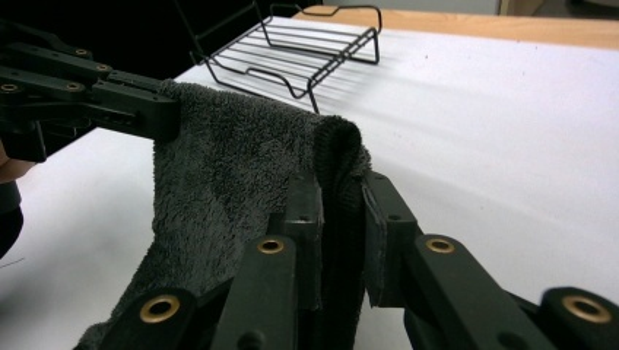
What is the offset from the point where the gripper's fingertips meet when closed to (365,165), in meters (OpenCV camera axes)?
(0.009, -0.009, -0.012)

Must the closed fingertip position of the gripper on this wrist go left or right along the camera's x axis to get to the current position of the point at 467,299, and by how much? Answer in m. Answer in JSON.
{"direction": "right", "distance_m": 0.018}

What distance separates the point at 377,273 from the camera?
0.078 meters

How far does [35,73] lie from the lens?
0.152m

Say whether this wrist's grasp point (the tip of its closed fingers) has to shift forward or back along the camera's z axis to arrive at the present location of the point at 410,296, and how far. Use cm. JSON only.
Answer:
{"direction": "back", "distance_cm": 4.3}

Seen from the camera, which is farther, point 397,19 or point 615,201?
point 397,19

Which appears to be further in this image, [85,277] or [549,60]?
[549,60]

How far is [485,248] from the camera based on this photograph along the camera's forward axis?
18.9 centimetres

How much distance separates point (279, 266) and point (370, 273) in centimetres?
3.1

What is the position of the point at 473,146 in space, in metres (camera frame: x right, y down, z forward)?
(0.128, -0.022, 0.246)

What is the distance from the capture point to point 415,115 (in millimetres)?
288

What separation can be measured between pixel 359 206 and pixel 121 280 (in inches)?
9.27

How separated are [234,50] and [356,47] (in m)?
0.227

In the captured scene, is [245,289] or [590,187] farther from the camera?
[590,187]

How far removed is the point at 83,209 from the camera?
1.066 feet

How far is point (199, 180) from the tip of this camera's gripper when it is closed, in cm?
8.2

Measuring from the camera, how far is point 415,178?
23.9 centimetres

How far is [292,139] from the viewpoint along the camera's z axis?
0.354 feet

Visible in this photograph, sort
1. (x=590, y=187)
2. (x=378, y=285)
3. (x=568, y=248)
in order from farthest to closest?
(x=590, y=187) > (x=568, y=248) > (x=378, y=285)

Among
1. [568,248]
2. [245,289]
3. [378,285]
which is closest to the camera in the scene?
[245,289]

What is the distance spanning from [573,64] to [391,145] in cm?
17.8

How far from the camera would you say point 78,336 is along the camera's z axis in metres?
0.223

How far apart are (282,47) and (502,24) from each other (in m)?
0.289

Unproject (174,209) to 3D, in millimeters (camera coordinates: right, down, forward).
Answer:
(-75, 19, 176)

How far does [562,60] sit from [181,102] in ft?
1.071

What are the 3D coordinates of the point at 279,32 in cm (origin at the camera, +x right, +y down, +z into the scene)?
(-4.8, -23.1, 51.4)

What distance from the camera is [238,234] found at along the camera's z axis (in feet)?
0.440
